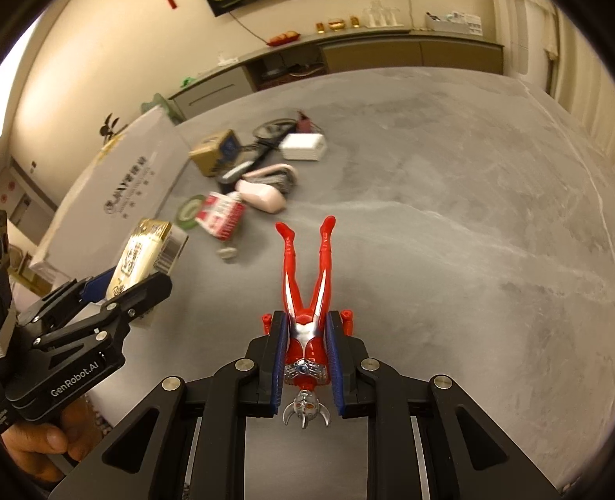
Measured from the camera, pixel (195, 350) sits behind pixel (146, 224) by 2.5 cm.
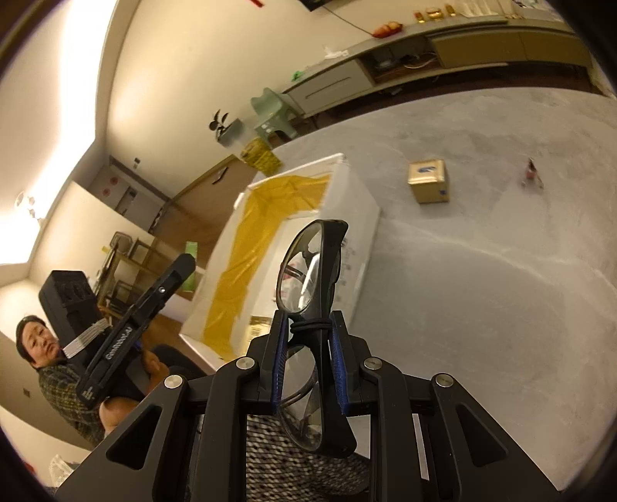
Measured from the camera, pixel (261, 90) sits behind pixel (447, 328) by 157.7 cm.
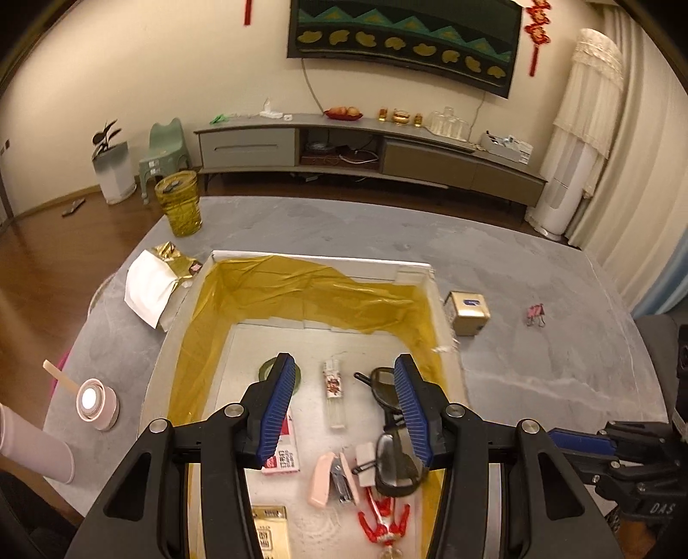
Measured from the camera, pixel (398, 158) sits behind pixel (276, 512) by 116.2 cm.
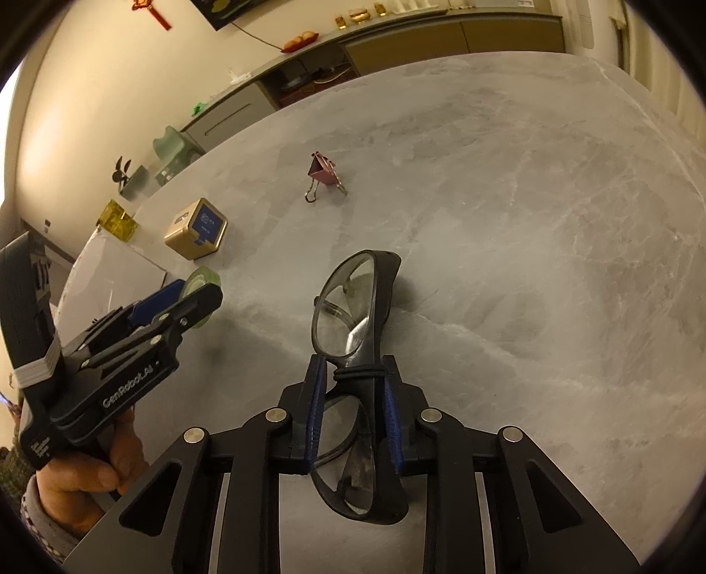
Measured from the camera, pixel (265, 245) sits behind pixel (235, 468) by 17.9 cm.
